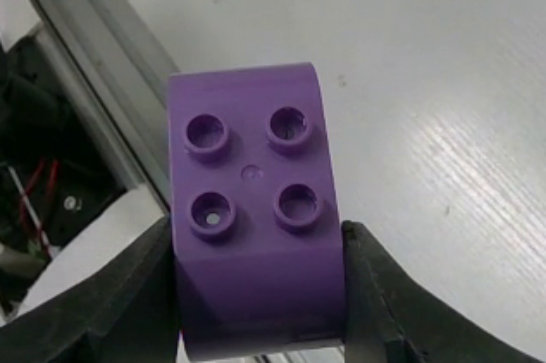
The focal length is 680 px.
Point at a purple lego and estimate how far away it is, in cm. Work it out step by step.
Pixel: (252, 184)
Opposite edges: (242, 70), (267, 352)
Apparent span = sqrt((267 - 242)**2 + (352 - 70)**2) = 283 px
Physical span ~ 5.9 cm
Distance = focal length * physical span / apparent span = 680 * 5.9 / 283 = 14.2 cm
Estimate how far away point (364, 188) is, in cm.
41.3
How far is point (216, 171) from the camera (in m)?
0.135
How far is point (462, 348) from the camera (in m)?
0.079
